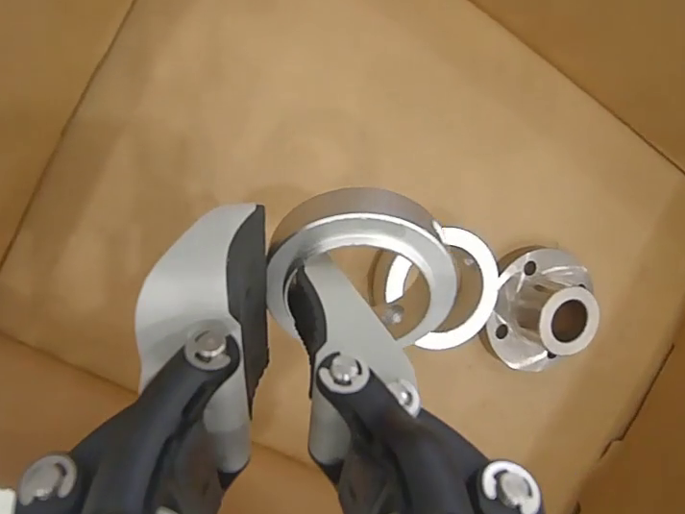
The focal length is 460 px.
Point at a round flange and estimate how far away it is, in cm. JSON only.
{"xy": [546, 314], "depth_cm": 18.0}
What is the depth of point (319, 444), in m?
0.09
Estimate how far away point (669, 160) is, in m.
0.21
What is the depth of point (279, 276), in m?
0.12
